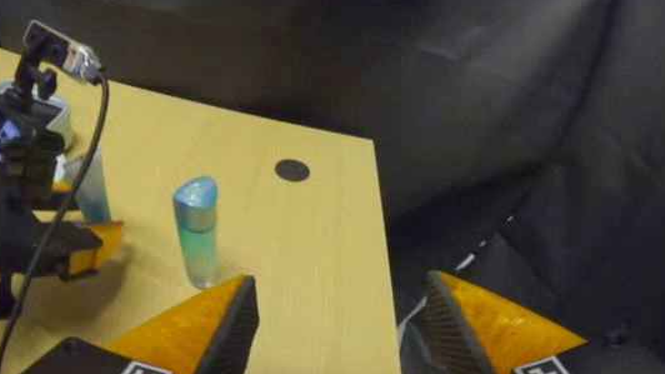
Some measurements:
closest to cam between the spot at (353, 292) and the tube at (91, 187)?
the tube at (91, 187)

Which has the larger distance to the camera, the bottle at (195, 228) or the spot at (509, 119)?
the spot at (509, 119)

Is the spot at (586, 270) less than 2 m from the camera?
yes

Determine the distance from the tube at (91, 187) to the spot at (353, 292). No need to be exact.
0.33 m

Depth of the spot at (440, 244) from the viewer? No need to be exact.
1.03 m

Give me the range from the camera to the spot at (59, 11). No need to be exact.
0.65 m

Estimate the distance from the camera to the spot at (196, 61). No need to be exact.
0.70 m

